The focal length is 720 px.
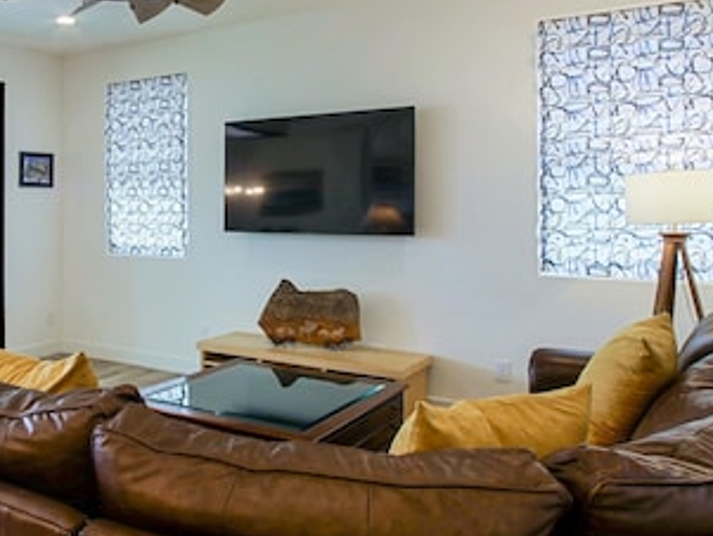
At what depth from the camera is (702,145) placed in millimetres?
3894

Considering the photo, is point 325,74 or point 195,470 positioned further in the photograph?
point 325,74

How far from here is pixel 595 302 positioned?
4128 mm

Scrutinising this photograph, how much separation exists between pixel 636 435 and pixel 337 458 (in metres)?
1.05

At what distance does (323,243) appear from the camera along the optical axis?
15.6ft

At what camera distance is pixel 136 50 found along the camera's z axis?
529 cm

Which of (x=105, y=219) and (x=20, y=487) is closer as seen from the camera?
(x=20, y=487)

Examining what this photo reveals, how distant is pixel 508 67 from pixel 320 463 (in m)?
3.43

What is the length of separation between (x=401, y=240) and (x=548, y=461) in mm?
3325

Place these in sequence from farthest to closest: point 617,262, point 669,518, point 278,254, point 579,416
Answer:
point 278,254
point 617,262
point 579,416
point 669,518

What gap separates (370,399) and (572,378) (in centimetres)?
82

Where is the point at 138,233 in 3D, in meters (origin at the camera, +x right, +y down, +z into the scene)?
(-1.74, -0.27, 5.51)

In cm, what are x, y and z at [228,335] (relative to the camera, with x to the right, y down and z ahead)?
(-88, 45, 484)

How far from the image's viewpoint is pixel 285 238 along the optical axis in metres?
4.88

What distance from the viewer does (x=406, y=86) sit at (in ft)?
14.6

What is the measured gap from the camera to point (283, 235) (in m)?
4.89

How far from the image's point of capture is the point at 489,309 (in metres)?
4.34

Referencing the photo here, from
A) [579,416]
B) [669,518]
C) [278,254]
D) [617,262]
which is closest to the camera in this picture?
[669,518]

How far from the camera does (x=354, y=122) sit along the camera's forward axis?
4.50 metres

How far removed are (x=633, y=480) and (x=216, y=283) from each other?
4.25m

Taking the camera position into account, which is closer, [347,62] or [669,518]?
[669,518]

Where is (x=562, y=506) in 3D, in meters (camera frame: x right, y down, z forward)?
(0.28, 0.34, 1.15)

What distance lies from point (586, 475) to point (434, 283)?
10.8 ft
